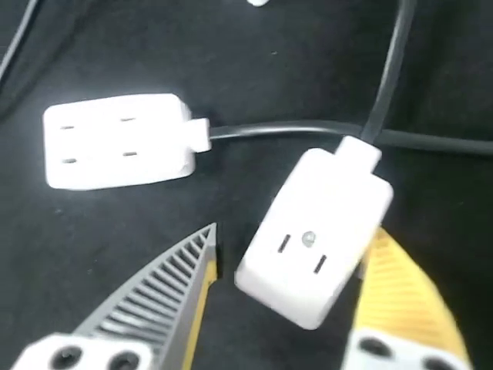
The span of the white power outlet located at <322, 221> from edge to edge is 1.1 in.
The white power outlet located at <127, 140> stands 0.9 in high.
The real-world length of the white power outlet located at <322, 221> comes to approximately 2.2 in.
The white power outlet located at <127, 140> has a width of 1.2 in.
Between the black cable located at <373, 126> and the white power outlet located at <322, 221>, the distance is 1.3 in.
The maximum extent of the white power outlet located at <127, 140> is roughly 2.2 in.
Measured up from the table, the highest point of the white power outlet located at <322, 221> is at 0.7 in.
